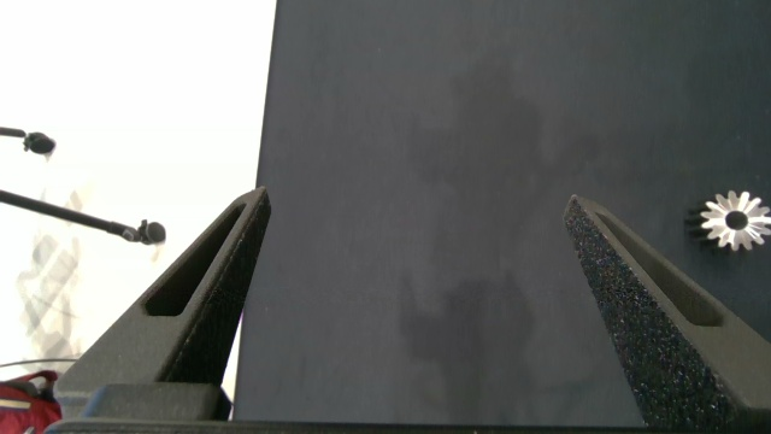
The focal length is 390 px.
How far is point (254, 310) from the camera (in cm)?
45.3
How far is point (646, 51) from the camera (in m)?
0.393
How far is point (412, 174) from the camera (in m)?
0.432
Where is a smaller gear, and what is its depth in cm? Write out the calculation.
Position in the image: (737, 218)
Edge pixels: (735, 193), (735, 250)
Apparent size = 250 - 193 = 57 px
True size ≈ 4.8 cm
Depth = focal length * true size / apparent size = 390 * 4.8 / 57 = 32.8 cm
